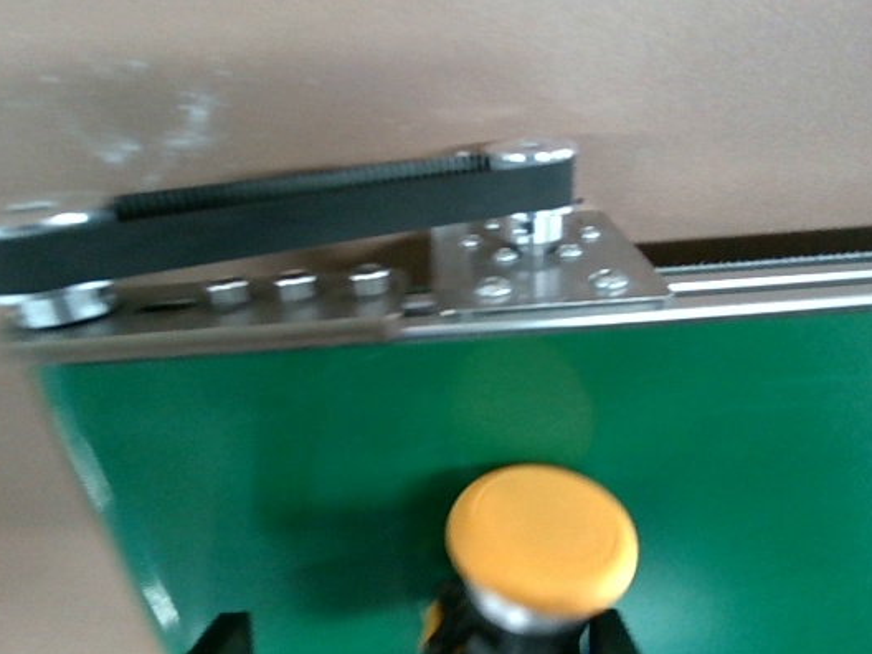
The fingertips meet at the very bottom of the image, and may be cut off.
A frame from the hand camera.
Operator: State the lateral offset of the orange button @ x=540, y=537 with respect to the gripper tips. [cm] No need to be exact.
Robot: right by 3
